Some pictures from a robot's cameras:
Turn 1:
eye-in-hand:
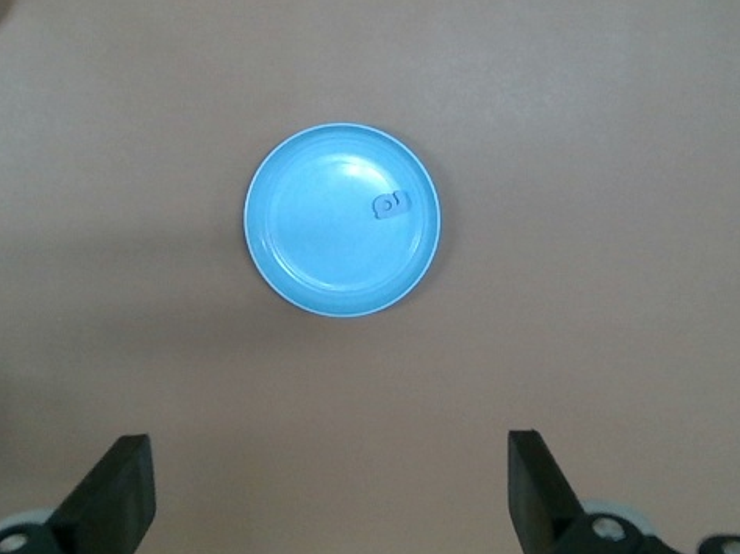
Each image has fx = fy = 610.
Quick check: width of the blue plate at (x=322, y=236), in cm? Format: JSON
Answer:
{"value_cm": 19.9}
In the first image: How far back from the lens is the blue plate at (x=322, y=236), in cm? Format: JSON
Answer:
{"value_cm": 62.8}
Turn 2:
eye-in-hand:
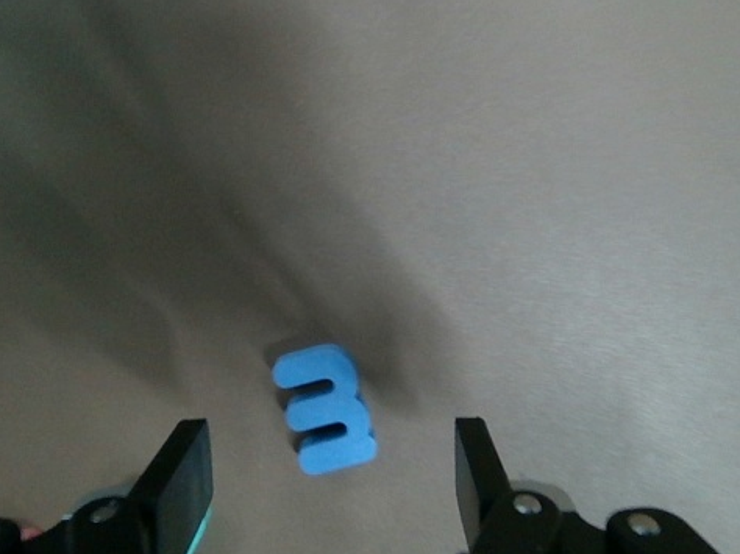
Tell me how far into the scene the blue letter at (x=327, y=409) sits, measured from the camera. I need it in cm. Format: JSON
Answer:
{"value_cm": 18.2}
